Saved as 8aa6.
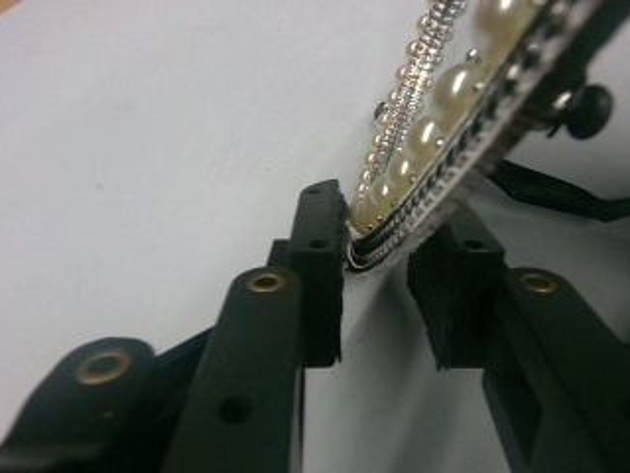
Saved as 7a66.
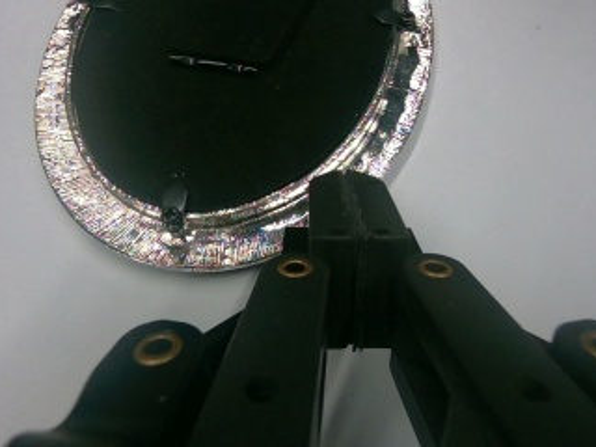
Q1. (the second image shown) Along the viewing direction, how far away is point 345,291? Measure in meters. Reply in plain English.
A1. In camera coordinates, point 345,291 has a depth of 0.078 m.

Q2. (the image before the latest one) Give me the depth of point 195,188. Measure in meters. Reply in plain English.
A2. From where the picture was taken, point 195,188 is about 0.162 m away.

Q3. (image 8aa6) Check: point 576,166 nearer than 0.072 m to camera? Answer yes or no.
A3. no

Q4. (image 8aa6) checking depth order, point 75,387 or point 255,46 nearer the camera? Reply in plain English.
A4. Of point 75,387 and point 255,46, the camera is closer to point 75,387.

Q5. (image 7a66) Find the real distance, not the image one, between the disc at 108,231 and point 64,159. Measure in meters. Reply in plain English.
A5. The disc at 108,231 and point 64,159 sit about 0.029 m from each other.

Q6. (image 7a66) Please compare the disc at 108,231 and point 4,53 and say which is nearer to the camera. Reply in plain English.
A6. Comparing the disc at 108,231 and point 4,53, the smaller distance from the camera belongs to the disc at 108,231.

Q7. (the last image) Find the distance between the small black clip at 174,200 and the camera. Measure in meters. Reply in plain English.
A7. The small black clip at 174,200 is at a depth of 0.110 m.

